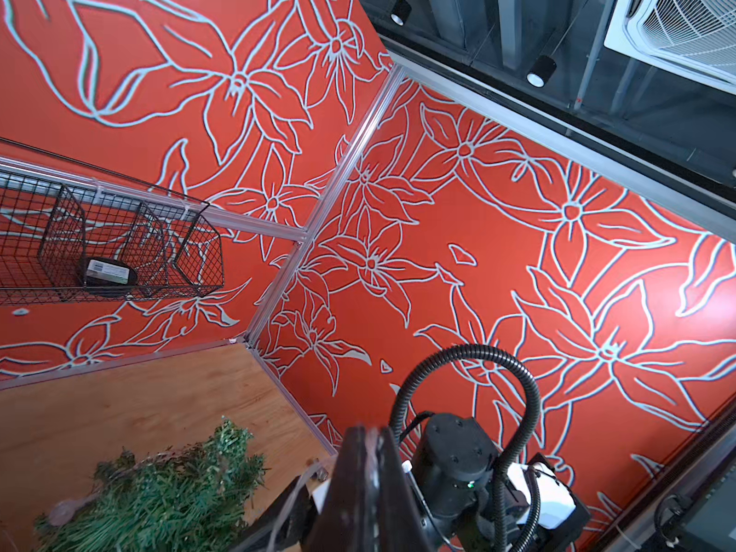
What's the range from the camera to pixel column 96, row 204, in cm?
51.3

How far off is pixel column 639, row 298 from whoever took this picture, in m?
0.633

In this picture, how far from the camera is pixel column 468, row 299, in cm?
79.6

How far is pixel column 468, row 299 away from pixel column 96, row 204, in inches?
30.6

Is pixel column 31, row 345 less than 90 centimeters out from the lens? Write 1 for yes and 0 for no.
1

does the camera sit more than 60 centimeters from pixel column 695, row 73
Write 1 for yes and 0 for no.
1

